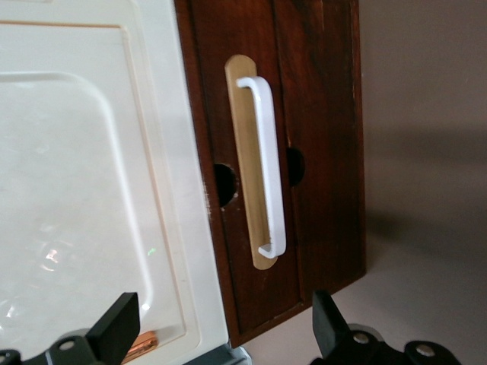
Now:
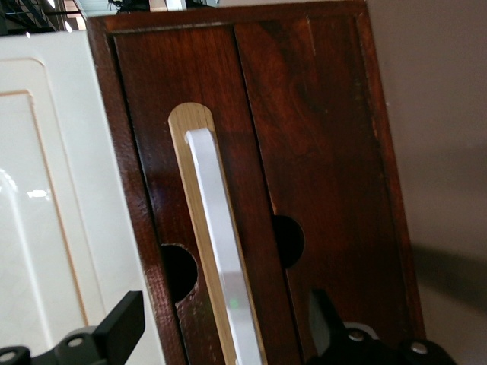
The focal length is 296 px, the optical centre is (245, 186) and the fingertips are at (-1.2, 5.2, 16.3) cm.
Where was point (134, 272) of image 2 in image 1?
[195, 182]
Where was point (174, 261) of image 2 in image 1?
[222, 176]
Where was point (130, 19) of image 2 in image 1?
out of view
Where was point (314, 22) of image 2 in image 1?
[325, 4]
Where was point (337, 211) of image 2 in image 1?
[326, 149]
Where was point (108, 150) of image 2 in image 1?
[182, 86]
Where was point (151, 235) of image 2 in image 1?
[209, 155]
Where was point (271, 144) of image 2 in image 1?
[291, 94]
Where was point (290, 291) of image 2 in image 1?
[293, 202]
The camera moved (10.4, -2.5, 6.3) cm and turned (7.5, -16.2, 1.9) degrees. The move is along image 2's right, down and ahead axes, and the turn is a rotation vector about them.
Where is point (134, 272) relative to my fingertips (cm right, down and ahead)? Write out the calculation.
In image 1: (195, 182)
Lens distortion: small
Corrected for the turn = (195, 182) rotated by (-7.5, 16.2, -1.9) degrees = (280, 221)
Shift in x = 280 - 134 = 146 px
Pixels from centre = 280 - 245 = 35 px
Depth = (focal length * move right - pixels from centre * move ahead) / shift = (296 * 10.4 - 35 * 6.3) / 146 = (3078.4 - 220.5) / 146 = 2857.9 / 146 = 19.6 cm
Right of the camera = (x - centre x) * depth / focal length = (134 - 245) * 19.6 / 296 = -7.4 cm
Down from the camera = (y - centre y) * depth / focal length = (272 - 186) * 19.6 / 296 = 5.7 cm
Offset = (right, down, depth) - fingertips = (-7.4, 5.7, 19.6) - (-1.2, 5.2, 16.3) = (-6.2, 0.5, 3.3) cm
Is that point where the fingertips would close? no
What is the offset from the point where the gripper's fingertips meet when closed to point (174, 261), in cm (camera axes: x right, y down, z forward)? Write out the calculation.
In image 1: (222, 176)
Lens distortion: small
Corrected for the turn = (222, 176) rotated by (-7.5, 16.2, -1.9) degrees = (307, 215)
Shift in x = 307 - 174 = 133 px
Pixels from centre = 307 - 245 = 62 px
Depth = (focal length * move right - pixels from centre * move ahead) / shift = (296 * 10.4 - 62 * 6.3) / 133 = (3078.4 - 390.6) / 133 = 2687.8 / 133 = 20.2 cm
Right of the camera = (x - centre x) * depth / focal length = (174 - 245) * 20.2 / 296 = -4.8 cm
Down from the camera = (y - centre y) * depth / focal length = (261 - 186) * 20.2 / 296 = 5.1 cm
Offset = (right, down, depth) - fingertips = (-4.8, 5.1, 20.2) - (-1.2, 5.2, 16.3) = (-3.6, -0.1, 3.9) cm
Is that point where the fingertips would close? no
